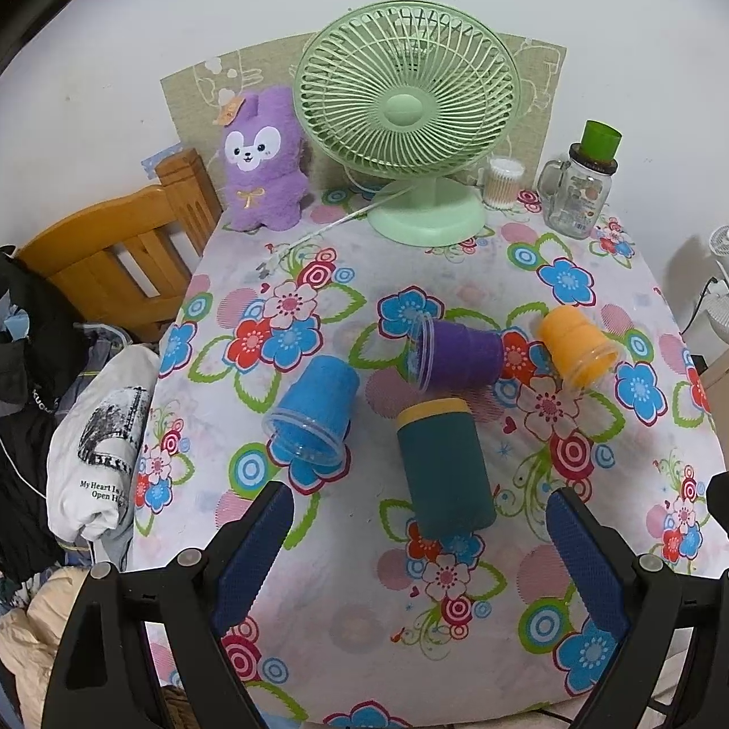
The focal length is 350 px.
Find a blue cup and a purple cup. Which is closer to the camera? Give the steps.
Blue cup: pixel (315, 412), depth ≈ 27.4 cm
Purple cup: pixel (460, 355), depth ≈ 30.7 cm
Compare the depths: 27.4 < 30.7
Closer: blue cup
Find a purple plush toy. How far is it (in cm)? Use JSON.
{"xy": [263, 158], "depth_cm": 37.1}
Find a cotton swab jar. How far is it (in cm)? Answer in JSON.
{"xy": [503, 181], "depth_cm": 45.3}
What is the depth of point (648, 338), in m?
0.396
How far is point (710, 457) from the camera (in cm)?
32.1
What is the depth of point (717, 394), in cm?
106.6
